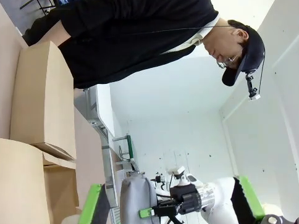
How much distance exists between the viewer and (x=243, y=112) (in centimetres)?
351.3

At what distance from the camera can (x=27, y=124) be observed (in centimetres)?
38.6

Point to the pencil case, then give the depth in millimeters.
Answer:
(138, 214), 559 millimeters

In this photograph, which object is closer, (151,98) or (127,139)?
(127,139)

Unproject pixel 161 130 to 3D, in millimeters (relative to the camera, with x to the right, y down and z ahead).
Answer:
(217, 333, 4032)

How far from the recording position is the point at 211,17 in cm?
66.9

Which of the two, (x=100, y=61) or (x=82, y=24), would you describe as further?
(x=100, y=61)

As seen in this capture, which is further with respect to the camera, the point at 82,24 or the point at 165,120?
the point at 165,120

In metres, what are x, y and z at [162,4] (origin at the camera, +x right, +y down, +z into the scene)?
(0.034, -0.318, 0.610)

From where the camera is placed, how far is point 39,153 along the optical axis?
345mm

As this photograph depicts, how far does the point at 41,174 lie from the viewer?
34.1 cm

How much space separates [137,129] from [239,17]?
2.54 metres

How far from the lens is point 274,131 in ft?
8.83

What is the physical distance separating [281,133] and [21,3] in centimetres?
328.2

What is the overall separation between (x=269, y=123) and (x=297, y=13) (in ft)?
5.02

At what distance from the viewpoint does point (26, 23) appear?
1811 millimetres

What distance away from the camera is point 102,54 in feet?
2.30

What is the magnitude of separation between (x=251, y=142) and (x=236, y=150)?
540 millimetres
